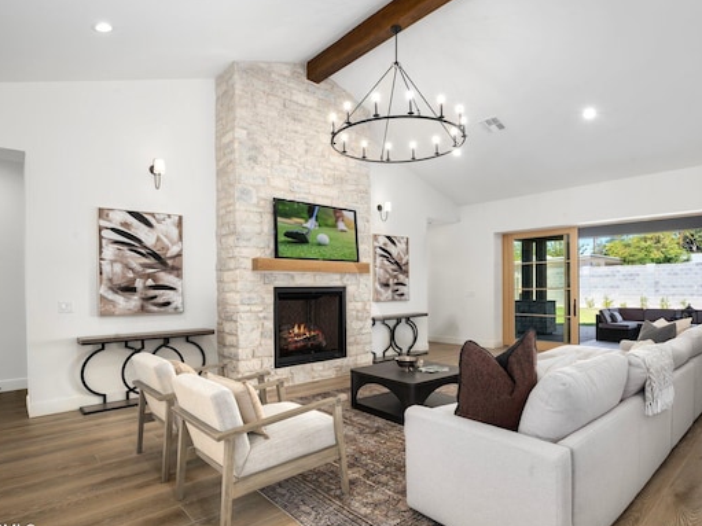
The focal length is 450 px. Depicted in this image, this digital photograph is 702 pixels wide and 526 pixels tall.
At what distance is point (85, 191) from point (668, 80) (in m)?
6.04

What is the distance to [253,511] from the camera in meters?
2.52

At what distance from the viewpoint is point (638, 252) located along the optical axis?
1191 cm

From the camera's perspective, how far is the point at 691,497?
246 centimetres

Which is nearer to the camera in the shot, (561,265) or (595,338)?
(561,265)

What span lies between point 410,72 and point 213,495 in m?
4.87

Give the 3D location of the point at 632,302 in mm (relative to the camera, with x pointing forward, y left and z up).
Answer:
(11442, -7447, -1053)

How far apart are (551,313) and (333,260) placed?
4.21 metres

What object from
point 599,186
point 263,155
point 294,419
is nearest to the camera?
point 294,419

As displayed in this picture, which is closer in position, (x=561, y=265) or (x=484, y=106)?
(x=484, y=106)

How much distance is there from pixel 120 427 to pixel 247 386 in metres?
2.27

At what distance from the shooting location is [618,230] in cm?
849

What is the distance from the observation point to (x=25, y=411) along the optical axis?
4582 millimetres

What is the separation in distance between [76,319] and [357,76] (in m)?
4.31

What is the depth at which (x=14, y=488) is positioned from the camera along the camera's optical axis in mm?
2929

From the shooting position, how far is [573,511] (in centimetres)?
180

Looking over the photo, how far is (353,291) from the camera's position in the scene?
6.18 metres

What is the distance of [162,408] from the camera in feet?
10.2

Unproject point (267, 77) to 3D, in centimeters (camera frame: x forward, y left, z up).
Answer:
(543, 99, 221)

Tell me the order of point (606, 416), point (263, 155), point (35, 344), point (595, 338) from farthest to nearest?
point (595, 338) > point (263, 155) > point (35, 344) > point (606, 416)

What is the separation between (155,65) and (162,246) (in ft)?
6.12

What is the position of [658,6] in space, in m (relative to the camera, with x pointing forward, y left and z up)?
(3.72, -2.65, 2.21)

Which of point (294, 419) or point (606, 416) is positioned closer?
point (606, 416)
